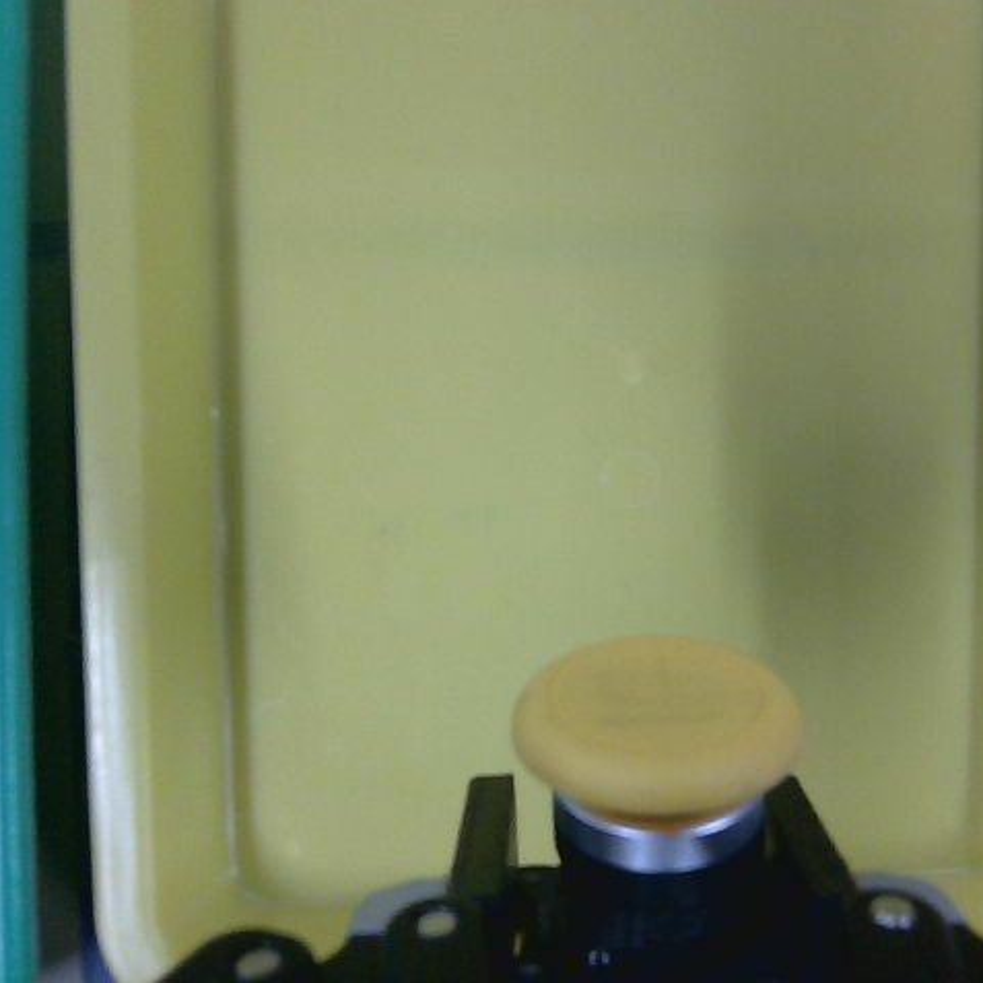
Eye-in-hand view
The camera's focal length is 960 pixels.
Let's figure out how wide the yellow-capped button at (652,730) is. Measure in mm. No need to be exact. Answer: roughly 41 mm
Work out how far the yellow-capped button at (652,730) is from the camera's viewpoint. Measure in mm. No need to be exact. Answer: roughly 135 mm
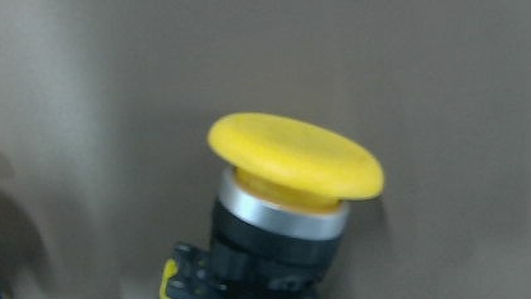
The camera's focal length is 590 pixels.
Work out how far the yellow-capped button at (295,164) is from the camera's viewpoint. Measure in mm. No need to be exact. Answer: roughly 118 mm
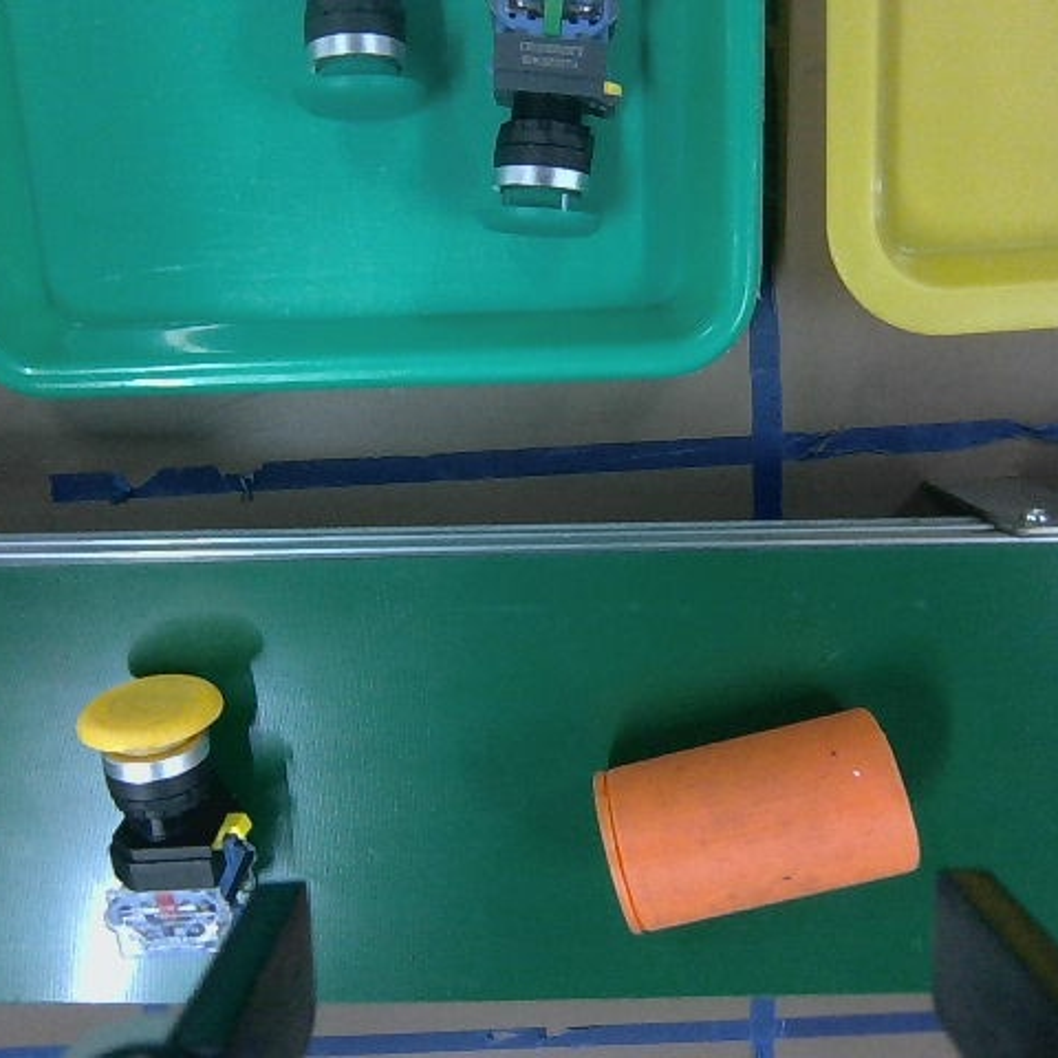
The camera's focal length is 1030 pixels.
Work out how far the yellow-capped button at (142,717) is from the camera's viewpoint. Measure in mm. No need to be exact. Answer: roughly 285 mm
